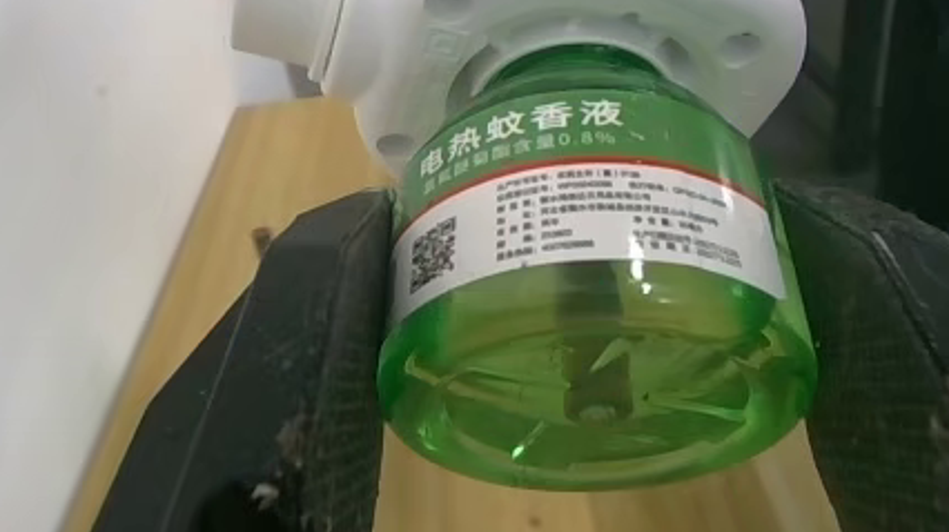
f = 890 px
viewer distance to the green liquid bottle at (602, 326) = 6.9cm
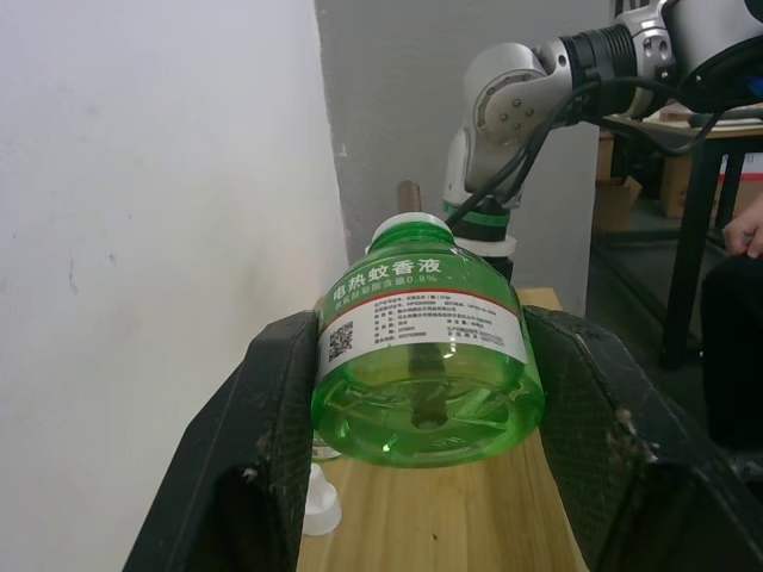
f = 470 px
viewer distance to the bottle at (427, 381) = 7.2cm
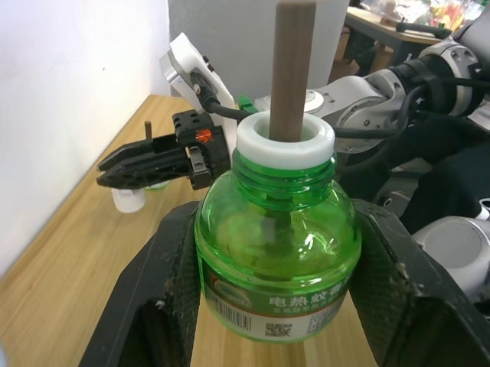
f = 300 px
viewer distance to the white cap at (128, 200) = 27.4cm
